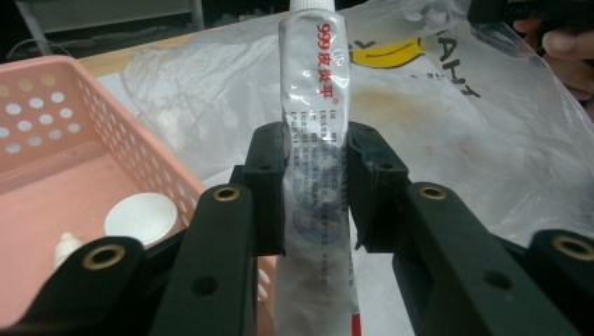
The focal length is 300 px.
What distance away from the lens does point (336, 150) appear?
0.317 ft

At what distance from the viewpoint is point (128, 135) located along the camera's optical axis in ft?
0.702

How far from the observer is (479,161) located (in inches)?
13.41

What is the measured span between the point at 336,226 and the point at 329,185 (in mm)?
13

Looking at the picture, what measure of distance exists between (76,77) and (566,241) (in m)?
0.313

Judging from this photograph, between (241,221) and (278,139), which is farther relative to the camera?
(278,139)

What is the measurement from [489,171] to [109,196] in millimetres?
378

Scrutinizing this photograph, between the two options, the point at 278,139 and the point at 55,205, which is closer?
the point at 278,139

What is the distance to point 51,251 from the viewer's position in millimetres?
216

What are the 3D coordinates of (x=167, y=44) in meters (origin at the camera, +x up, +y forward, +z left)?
(0.195, 0.476, 0.203)

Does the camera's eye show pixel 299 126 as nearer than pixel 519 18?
Yes

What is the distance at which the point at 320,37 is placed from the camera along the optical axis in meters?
0.089

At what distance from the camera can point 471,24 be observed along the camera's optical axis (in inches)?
8.66

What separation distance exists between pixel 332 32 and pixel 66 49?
1.716 meters

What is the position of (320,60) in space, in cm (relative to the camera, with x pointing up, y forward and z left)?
(3.2, 9.1, -0.7)

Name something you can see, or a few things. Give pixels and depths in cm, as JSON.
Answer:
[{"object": "white ointment tube", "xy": [315, 105], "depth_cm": 9.3}, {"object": "round white lid", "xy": [142, 216], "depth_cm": 18.3}, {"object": "basket", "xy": [44, 72], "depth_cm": 23.7}]

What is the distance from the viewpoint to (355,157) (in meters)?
0.092

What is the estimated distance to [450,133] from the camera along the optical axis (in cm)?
37.0
